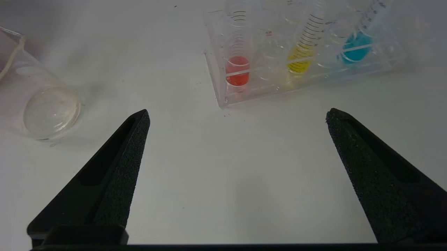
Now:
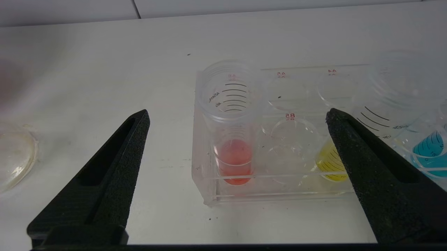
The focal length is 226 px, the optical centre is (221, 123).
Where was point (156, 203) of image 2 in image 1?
[185, 114]
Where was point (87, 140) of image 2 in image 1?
[116, 83]
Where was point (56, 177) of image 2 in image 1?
[103, 113]
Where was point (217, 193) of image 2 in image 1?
[225, 97]
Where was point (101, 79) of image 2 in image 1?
[108, 35]
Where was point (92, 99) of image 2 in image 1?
[107, 52]
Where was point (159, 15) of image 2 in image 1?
out of view
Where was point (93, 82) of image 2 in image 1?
[101, 39]
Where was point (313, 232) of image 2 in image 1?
[290, 109]
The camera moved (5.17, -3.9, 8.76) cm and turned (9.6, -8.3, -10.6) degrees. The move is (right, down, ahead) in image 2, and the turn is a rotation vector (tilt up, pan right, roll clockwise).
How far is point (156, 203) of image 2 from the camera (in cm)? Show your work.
Match in image 1: (185, 114)
Lens distortion: small
Corrected for the turn = (185, 114) rotated by (-9.6, 8.3, 10.6) degrees = (217, 148)
Shift in x = 217 − 156 = 61 px
Pixels from centre = 217 − 221 = -4 px
Depth = (focal length × move right − pixels from centre × move ahead) / shift = (226 × 5.17 − (-4) × 8.76) / 61 = (1168.42 − (-35.04)) / 61 = 1203.46 / 61 = 19.7 cm
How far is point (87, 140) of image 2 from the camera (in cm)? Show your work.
Match in image 1: (116, 83)
Lens distortion: small
Corrected for the turn = (116, 83) rotated by (-9.6, 8.3, 10.6) degrees = (160, 108)
Shift in x = 160 − 87 = 73 px
Pixels from centre = 160 − 221 = -61 px
Depth = (focal length × move right − pixels from centre × move ahead) / shift = (226 × 5.17 − (-61) × 8.76) / 73 = (1168.42 − (-534.36)) / 73 = 1702.78 / 73 = 23.3 cm
